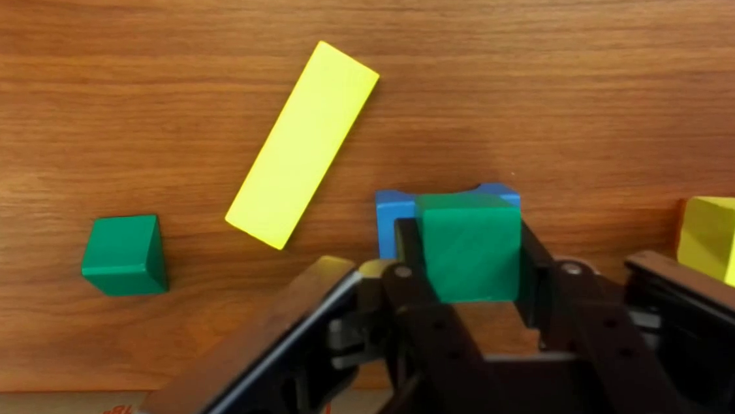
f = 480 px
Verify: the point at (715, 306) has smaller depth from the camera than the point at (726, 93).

yes

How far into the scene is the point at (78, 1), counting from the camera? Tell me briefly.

The point at (78, 1) is at a depth of 0.213m.

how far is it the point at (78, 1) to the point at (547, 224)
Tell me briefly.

The 3D distance between the point at (78, 1) and the point at (547, 224) comes to 0.236m.

